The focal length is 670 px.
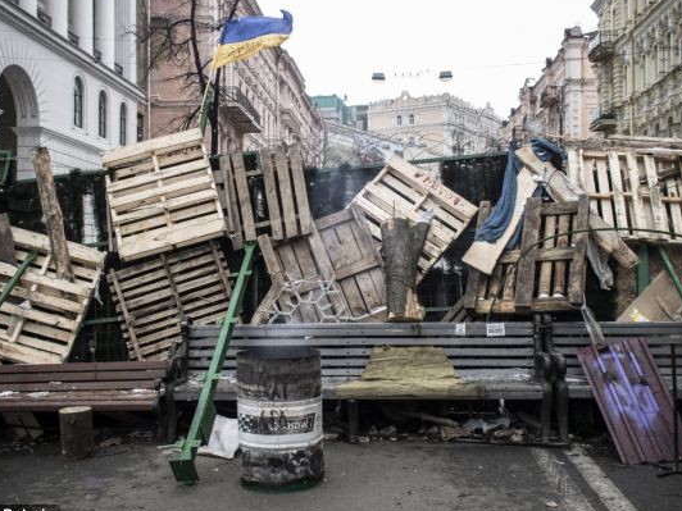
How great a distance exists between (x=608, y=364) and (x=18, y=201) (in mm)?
7320

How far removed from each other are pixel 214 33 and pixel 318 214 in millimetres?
30302

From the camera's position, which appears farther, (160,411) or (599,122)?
(599,122)

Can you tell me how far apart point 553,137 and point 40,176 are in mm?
6332

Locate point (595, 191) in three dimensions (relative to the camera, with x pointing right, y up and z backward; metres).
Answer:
(2.97, 0.75, -7.82)

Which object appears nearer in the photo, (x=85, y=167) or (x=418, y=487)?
(x=418, y=487)

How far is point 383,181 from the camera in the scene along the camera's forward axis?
8181 millimetres

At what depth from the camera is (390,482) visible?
505cm

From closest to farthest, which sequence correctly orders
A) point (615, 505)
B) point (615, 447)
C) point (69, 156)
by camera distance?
point (615, 505)
point (615, 447)
point (69, 156)

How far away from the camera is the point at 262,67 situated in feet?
155

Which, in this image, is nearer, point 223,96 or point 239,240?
point 239,240

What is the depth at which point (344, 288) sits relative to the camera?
25.8 ft

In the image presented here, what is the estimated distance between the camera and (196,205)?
8.19 metres

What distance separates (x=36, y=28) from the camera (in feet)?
68.4

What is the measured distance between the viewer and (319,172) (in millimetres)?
8403

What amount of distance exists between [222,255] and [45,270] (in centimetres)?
212

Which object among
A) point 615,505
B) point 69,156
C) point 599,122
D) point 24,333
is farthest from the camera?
point 599,122

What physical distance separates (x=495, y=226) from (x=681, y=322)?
2136mm

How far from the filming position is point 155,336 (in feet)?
26.8

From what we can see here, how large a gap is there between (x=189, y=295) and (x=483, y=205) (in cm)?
371

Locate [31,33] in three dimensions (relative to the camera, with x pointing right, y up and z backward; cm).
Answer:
(-967, 693, -2079)

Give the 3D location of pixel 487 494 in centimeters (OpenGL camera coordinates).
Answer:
(104, -170, -474)

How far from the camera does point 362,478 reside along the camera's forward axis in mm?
5153
